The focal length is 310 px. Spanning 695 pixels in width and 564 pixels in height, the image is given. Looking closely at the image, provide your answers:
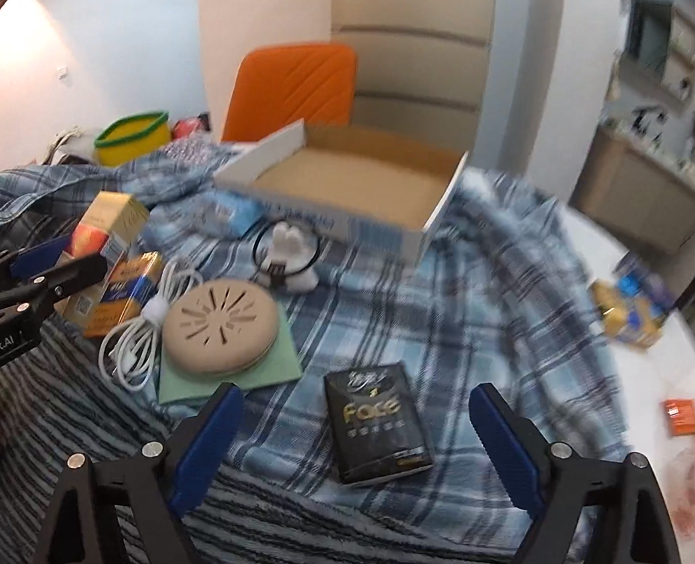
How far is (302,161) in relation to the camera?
39.2 centimetres

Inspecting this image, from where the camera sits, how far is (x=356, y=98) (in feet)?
3.019

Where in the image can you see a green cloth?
(238, 378)

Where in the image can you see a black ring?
[290,259]

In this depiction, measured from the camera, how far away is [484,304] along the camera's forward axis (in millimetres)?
216

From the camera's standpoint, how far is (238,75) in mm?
627

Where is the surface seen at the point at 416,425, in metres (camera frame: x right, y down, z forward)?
(0.034, 0.072, 0.140)

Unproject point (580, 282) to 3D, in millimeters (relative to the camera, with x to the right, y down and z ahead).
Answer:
(210, -3, 219)

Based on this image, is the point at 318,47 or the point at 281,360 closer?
the point at 281,360

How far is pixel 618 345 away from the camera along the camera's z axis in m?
0.195

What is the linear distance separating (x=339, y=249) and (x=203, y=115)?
314.6 centimetres

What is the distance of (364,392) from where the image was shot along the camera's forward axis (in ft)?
0.508

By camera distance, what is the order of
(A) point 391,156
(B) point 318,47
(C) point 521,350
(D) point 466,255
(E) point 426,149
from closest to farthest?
(C) point 521,350 < (D) point 466,255 < (E) point 426,149 < (A) point 391,156 < (B) point 318,47

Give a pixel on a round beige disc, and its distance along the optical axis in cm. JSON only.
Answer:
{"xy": [220, 330], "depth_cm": 18.1}

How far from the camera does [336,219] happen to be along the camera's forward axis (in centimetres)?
26.1

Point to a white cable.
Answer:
(136, 332)

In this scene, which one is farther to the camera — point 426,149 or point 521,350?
point 426,149

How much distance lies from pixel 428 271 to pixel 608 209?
130.3 cm

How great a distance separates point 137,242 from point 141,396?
17.8 cm

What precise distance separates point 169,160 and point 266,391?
15.67 inches

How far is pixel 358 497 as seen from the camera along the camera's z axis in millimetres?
126
